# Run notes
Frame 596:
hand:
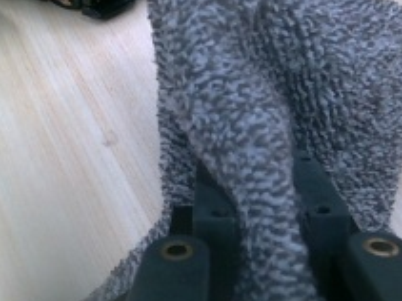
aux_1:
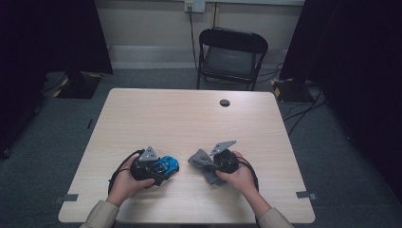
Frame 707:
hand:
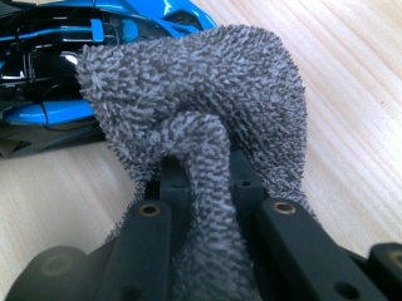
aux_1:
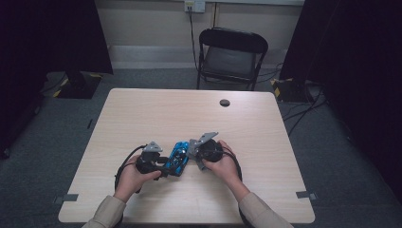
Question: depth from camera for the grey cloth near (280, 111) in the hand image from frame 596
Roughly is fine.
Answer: Depth: 4 in.

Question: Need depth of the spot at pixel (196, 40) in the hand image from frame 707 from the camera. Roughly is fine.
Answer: Depth: 4 in.

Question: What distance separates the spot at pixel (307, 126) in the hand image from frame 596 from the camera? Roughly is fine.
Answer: 4 in from the camera.

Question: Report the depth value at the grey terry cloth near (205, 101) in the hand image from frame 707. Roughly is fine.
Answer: Close to 3 in.

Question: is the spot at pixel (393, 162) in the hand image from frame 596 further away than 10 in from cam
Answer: No

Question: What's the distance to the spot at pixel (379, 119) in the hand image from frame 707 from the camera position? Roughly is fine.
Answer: Around 6 in.

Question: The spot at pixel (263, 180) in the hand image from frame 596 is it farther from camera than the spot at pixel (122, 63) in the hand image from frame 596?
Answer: No

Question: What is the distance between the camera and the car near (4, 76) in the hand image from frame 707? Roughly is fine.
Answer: About 4 in.

